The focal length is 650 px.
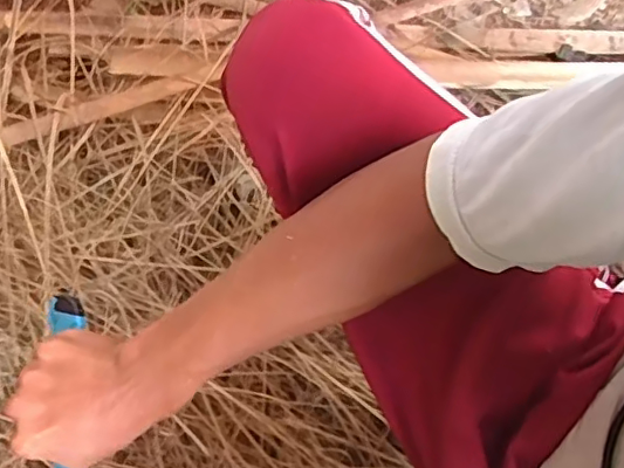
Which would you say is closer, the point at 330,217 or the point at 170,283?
the point at 330,217

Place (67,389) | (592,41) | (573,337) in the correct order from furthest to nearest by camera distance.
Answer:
(592,41) → (573,337) → (67,389)

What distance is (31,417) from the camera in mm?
430

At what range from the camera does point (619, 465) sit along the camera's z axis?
0.449 metres

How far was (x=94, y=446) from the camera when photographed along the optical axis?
0.437 meters

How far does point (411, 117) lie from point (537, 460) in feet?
0.857

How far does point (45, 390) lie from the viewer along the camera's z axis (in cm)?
43.4

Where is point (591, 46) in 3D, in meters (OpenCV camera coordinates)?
(0.384, -0.258, 0.894)

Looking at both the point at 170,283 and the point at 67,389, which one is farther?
the point at 170,283

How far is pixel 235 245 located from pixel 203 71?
8.61 inches

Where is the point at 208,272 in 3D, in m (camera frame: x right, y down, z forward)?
(-0.117, 0.043, 0.744)

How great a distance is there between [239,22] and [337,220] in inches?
21.40

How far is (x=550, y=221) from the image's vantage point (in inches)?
12.27

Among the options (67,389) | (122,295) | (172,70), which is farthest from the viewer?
(172,70)

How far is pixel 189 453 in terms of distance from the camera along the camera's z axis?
715mm

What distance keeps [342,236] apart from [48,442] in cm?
23.9

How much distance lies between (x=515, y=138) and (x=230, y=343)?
21.1cm

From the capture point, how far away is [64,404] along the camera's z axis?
431 millimetres

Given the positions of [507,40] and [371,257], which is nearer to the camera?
[371,257]

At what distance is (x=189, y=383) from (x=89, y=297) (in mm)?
322

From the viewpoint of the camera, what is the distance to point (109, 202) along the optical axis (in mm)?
756

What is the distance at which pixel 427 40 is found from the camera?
86.1cm

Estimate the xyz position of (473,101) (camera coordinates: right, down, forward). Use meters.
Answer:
(0.213, -0.175, 0.859)
